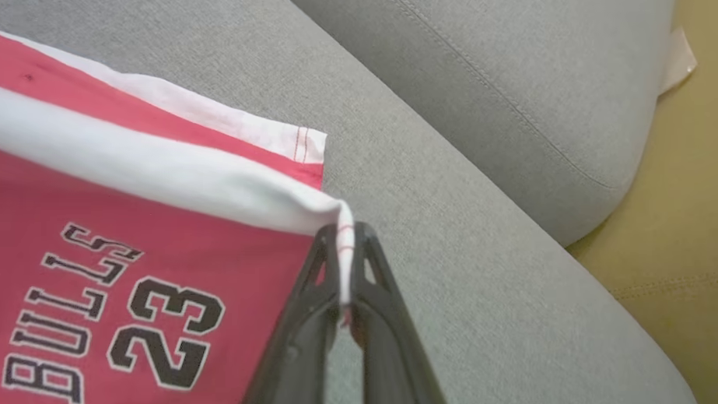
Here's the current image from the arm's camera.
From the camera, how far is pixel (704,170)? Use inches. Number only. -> 17
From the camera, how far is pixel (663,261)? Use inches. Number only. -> 16
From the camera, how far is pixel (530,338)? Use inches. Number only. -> 10
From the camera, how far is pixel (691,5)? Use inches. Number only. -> 30
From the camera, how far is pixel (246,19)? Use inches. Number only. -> 10
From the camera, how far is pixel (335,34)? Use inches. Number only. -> 17
